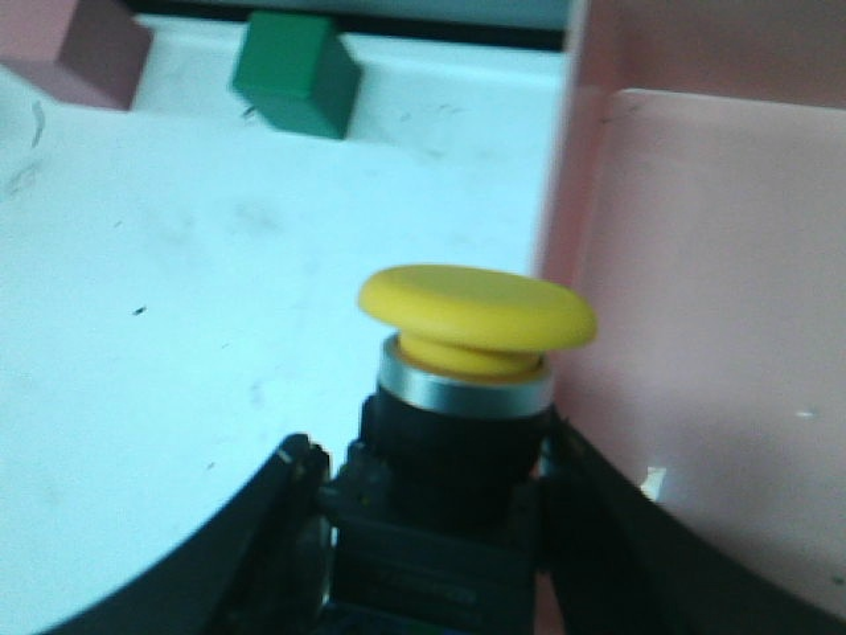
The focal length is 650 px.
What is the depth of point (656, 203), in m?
0.326
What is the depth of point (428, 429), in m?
0.093
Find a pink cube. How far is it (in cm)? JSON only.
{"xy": [81, 49], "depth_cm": 38.0}
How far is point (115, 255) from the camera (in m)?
0.398
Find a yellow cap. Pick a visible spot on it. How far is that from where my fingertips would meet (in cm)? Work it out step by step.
Where the fingertips would meet: at (435, 481), depth ≈ 11.7 cm
Yellow cap: at (480, 323), depth ≈ 9.1 cm
Ahead = object depth − fingertip depth = 9.1 − 11.7 = -2.6 cm
Right of the fingertips ≈ 0.6 cm
Down from the fingertips ≈ -2.9 cm
Straight-line distance = √(ahead² + right² + down²) = √((-2.6)² + 0.6² + (-2.9)²) = 3.9 cm
